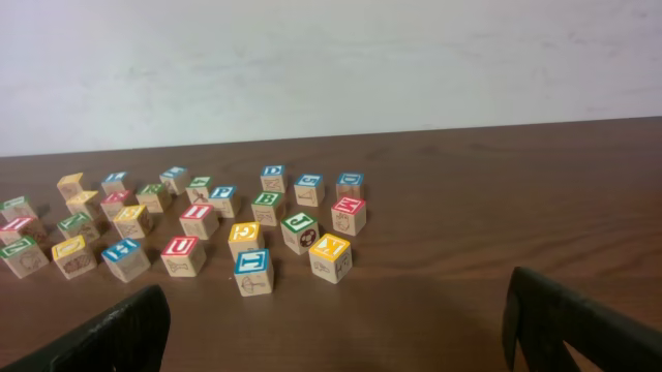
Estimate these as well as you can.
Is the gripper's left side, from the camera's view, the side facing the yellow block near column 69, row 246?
yes

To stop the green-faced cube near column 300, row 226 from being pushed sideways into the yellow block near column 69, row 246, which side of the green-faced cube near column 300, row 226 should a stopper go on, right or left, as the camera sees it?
left

